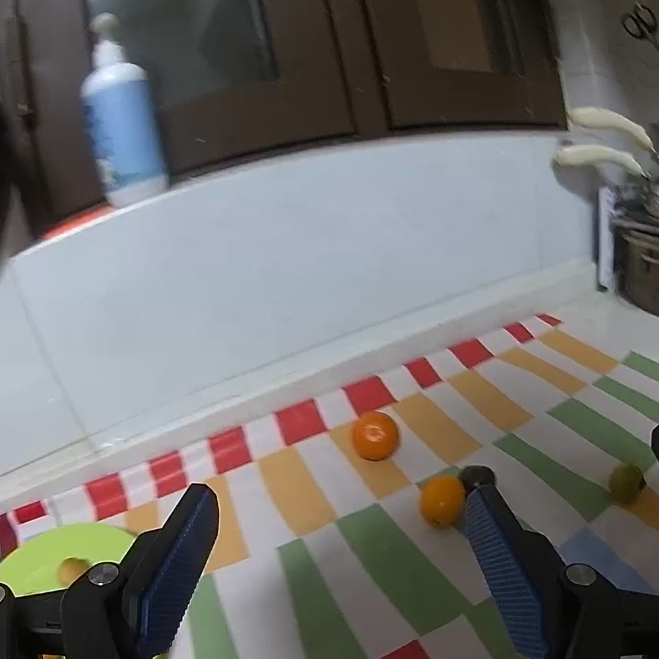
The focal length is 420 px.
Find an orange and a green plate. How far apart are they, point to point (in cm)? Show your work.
Orange: at (375, 434), depth ≈ 34.0 cm
Green plate: at (29, 570), depth ≈ 26.9 cm
Difference across the image ≈ 32.8 cm
Depth difference = 34.0 - 26.9 = 7.1 cm
Distance = sqrt(difference across the image^2 + depth difference^2) = sqrt(32.8^2 + 7.1^2) = 33.6 cm
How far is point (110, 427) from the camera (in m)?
0.36
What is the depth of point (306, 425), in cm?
40.8
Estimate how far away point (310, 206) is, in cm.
36.4
